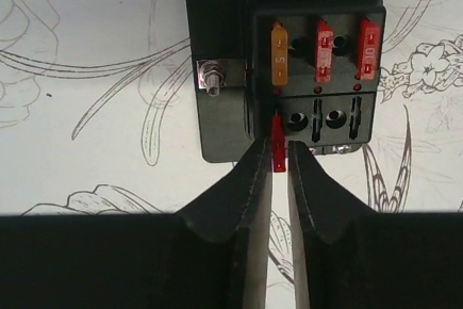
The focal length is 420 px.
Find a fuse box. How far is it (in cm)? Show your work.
Position in the image: (294, 69)
Endpoints: (191, 59), (381, 43)
Size in pixels = sqrt((381 - 191)^2 + (59 - 43)^2) = 191 px
True size ≈ 7.1 cm
Depth = focal length * true size / size in pixels = 420 * 7.1 / 191 = 15.6 cm
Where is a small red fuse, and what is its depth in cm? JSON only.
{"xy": [279, 141], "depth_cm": 15.3}
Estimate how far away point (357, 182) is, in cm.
20.4
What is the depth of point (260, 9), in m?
0.138
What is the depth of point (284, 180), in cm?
19.7
